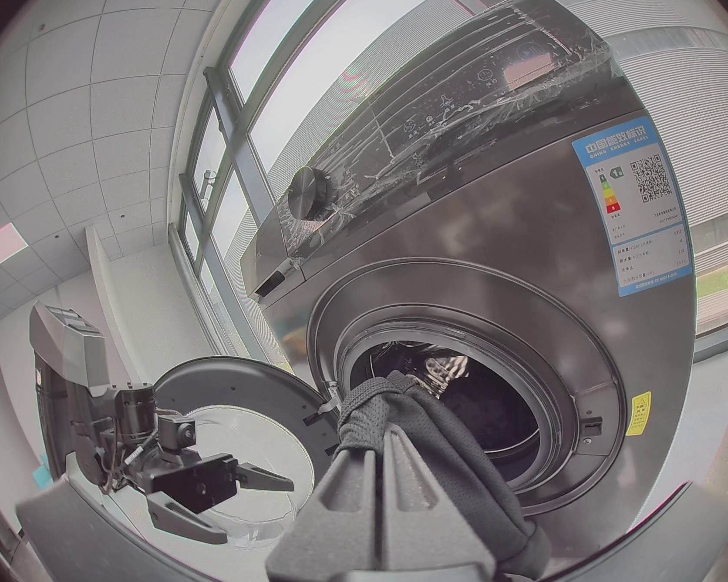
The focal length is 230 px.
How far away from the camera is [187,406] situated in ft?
1.04

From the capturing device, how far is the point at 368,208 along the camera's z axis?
0.20m

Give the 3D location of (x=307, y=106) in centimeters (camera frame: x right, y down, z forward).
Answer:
(-30.2, -96.8, 98.3)

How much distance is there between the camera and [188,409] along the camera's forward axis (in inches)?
12.47

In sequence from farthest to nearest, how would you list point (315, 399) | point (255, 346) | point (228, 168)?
1. point (255, 346)
2. point (228, 168)
3. point (315, 399)

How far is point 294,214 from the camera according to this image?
0.823 ft

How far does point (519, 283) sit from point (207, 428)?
0.50 m

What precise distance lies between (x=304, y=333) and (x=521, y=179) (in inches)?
13.71

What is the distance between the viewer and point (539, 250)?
0.13 metres

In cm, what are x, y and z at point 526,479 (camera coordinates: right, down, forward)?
(21.1, 24.4, 19.2)

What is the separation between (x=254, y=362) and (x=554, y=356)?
426 millimetres

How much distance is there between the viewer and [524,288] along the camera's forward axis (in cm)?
14.9

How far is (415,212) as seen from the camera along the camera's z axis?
0.18 metres

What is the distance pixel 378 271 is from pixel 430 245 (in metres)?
0.07

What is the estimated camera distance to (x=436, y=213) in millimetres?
170

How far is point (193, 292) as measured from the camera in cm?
300.2

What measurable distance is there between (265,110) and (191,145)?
151.6 centimetres

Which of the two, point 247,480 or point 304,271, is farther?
point 304,271

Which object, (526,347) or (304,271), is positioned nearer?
(526,347)

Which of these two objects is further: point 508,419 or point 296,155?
point 296,155

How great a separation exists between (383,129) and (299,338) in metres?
0.33

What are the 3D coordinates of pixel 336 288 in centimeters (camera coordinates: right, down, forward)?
(-3.4, -0.4, 27.7)

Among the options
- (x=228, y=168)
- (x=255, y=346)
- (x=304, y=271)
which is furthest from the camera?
(x=255, y=346)
